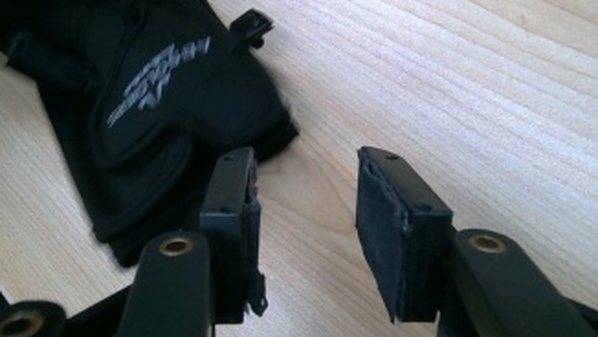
### Could you check if the spot at x=162, y=264 is closer to the camera than 1 inch?
[1] Yes [2] No
2

### How far does the camera sit from the spot at x=193, y=268?
[1] 2.5 inches [2] 3.6 inches
1

### Less than 5 inches between the lens and the spot at x=509, y=79?
[1] Yes [2] No
2

